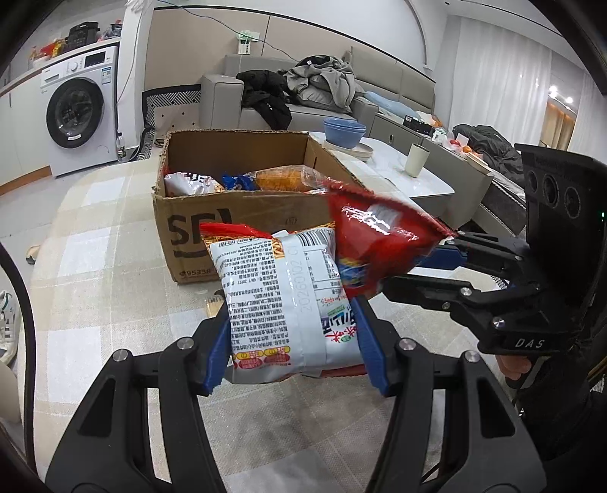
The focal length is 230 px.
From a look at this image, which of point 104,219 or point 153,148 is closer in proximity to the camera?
point 104,219

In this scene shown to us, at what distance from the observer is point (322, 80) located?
2.094 metres

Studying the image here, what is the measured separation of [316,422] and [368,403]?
5.5 centimetres

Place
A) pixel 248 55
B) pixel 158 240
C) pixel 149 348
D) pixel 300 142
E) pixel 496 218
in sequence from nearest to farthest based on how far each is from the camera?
pixel 149 348
pixel 158 240
pixel 300 142
pixel 496 218
pixel 248 55

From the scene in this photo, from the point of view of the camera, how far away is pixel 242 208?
0.205 meters

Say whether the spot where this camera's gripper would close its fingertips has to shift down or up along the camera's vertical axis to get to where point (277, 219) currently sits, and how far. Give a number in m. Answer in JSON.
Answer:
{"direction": "up", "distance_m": 0.056}

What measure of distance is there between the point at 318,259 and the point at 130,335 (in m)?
0.213

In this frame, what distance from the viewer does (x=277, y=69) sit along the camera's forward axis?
7.305ft

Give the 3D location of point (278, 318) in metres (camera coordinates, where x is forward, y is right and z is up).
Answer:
(0.101, -0.009, -0.034)

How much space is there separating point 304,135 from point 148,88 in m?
2.610

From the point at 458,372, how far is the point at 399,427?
3.6 cm

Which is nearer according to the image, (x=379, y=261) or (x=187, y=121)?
(x=379, y=261)

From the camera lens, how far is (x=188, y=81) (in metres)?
1.959

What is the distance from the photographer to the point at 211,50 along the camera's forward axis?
1.838 metres

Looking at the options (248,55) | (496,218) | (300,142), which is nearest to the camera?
(300,142)

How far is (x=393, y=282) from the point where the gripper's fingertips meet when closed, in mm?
62

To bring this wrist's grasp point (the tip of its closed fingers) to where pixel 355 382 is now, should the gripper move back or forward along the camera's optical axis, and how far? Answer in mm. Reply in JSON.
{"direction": "forward", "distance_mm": 67}

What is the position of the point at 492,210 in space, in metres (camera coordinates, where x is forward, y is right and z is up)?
(1.540, 1.728, 0.275)

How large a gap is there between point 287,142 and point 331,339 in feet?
1.156

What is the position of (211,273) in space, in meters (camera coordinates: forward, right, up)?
(0.249, -0.097, -0.036)

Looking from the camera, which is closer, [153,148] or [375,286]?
[375,286]

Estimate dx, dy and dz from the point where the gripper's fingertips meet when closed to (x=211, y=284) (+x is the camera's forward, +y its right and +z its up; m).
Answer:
(0.129, -0.101, -0.016)

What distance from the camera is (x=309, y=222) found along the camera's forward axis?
0.239 m

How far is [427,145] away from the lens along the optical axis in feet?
5.085

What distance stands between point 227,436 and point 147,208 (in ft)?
1.182

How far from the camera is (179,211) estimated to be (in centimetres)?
18.5

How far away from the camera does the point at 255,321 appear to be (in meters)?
0.099
